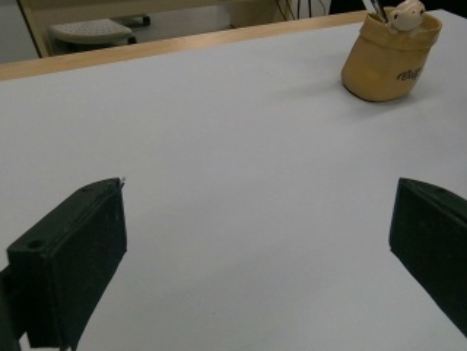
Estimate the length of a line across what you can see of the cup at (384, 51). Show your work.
Physical size: about 7.7 cm
Edges: (357, 38), (422, 69)
Apparent size = sqrt((422 - 357)^2 + (69 - 38)^2) = 72 px
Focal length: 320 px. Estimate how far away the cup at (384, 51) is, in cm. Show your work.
Distance from the camera = focal length * physical size / apparent size = 320 * 7.7 / 72 = 34.2 cm
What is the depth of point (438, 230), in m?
0.076
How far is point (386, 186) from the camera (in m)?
0.261
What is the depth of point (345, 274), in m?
0.203
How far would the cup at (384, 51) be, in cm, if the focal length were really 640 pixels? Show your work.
Distance from the camera = focal length * physical size / apparent size = 640 * 7.7 / 72 = 68.4 cm
